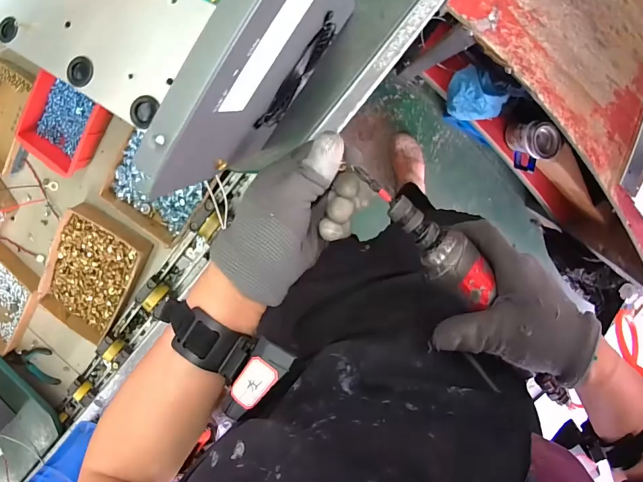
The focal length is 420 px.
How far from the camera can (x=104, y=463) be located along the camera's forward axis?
253 millimetres

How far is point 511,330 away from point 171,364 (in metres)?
0.24

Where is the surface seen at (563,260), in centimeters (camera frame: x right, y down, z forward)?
(70.6, 5.2, 103.9)

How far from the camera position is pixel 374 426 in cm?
22.5

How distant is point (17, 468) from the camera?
0.72 m

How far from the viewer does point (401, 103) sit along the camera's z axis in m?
1.21

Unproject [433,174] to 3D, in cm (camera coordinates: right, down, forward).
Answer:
(37.0, -20.8, 129.2)

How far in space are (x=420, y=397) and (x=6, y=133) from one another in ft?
2.50

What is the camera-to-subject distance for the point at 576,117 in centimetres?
45.8

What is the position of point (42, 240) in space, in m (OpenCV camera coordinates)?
(-0.495, 0.000, 0.622)

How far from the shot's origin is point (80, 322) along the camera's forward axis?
640mm

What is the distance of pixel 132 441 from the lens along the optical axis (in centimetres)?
25.5

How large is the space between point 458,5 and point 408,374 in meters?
0.41

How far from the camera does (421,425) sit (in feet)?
0.74

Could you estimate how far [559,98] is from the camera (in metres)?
0.45
